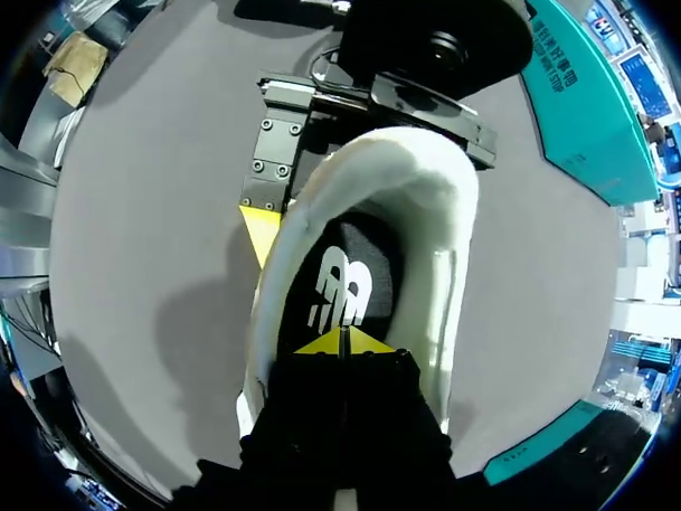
Please report the distance between the lens and the surface at (210, 141). Give it in centimeters. Digits only.

15.0

Give me the difference in range between the surface at (511, 359) and the surface at (353, 346), the first being farther. Give it in centimeters. Digits only.

8.6

Let me know the depth of the surface at (232, 243). Give it in centimeters. Digits only.

15.3

Give the depth of the surface at (517, 101) relative to the camera. Give it in centimeters. Digits only.

18.8

From the camera, how far is the surface at (230, 408)? Give it in centimeters. Digits only.

15.2

What's the distance from my viewpoint to the surface at (200, 419)? Give it in centimeters. Digits only.

14.7

Please give distance of the surface at (230, 408) from the surface at (210, 141). Give it in centimeters. Digits only.

21.6

